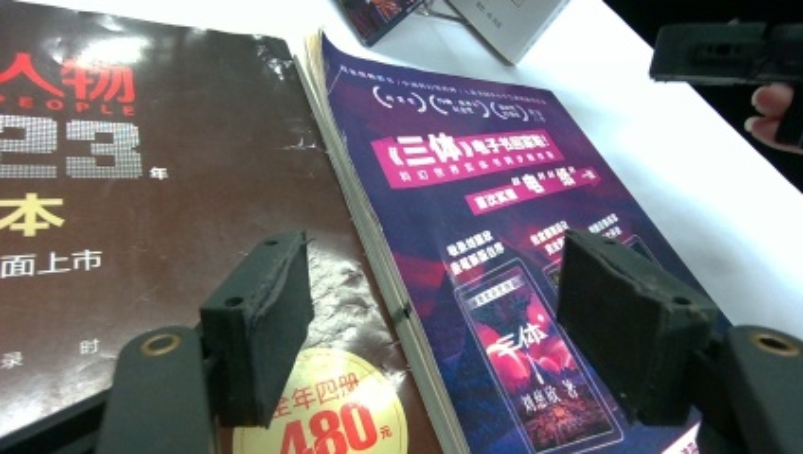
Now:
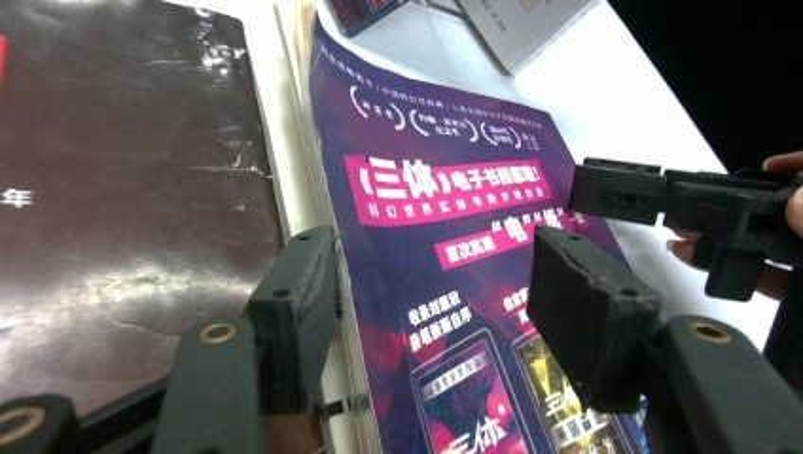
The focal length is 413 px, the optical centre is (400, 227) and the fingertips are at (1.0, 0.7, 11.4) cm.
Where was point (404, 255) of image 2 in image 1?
[438, 205]
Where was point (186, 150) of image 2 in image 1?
[263, 136]
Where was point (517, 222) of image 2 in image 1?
[534, 178]
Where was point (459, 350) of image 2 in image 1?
[496, 274]
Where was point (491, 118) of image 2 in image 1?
[498, 98]
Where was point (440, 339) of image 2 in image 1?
[478, 266]
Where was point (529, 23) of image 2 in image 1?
[521, 16]
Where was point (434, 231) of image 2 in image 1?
[463, 186]
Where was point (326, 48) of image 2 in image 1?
[344, 64]
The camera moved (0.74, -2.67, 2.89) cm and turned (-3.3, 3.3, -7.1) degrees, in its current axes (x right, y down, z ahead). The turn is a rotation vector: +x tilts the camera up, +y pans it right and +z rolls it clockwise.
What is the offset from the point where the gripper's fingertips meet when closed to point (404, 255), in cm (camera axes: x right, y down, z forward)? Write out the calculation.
Match in image 1: (438, 205)
Lens distortion: small
With the camera's turn undone = (438, 205) rotated by (3.3, -3.3, 7.1) degrees = (418, 185)
Shift in y = 185 − 255 = -70 px
Pixels from centre = 185 − 227 = -42 px
Depth = (focal length × move down − pixels from centre × move ahead) ÷ shift = (413 × (-2.67) − (-42) × 2.89) ÷ (-70) = (-1102.71 − (-121.38)) ÷ (-70) = -981.33 ÷ (-70) = 14.0 cm
Right of the camera = (x − centre x) × depth ÷ focal length = (404 − 400) × 14.0 ÷ 413 = 0.1 cm
Down from the camera = (y − centre y) × depth ÷ focal length = (255 − 227) × 14.0 ÷ 413 = 0.9 cm
Offset = (right, down, depth) − fingertips = (0.1, 0.9, 14.0) − (1.0, 0.7, 11.4) = (-0.9, 0.2, 2.6) cm
Between the fingers? no
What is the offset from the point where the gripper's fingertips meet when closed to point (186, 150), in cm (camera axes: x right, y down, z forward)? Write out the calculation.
Match in image 1: (263, 136)
Lens distortion: small
With the camera's turn undone = (263, 136) rotated by (3.3, -3.3, 7.1) degrees = (248, 90)
Shift in x = 248 − 186 = 62 px
Pixels from centre = 248 − 400 = -152 px
Depth = (focal length × move right − pixels from centre × move ahead) ÷ shift = (413 × 0.74 − (-152) × 2.89) ÷ 62 = (305.62 − (-439.28)) ÷ 62 = 744.9 ÷ 62 = 12.0 cm
Right of the camera = (x − centre x) × depth ÷ focal length = (186 − 400) × 12.0 ÷ 413 = -6.2 cm
Down from the camera = (y − centre y) × depth ÷ focal length = (150 − 227) × 12.0 ÷ 413 = -2.2 cm
Offset = (right, down, depth) − fingertips = (-6.2, -2.2, 12.0) − (1.0, 0.7, 11.4) = (-7.2, -2.9, 0.6) cm
Between the fingers? no
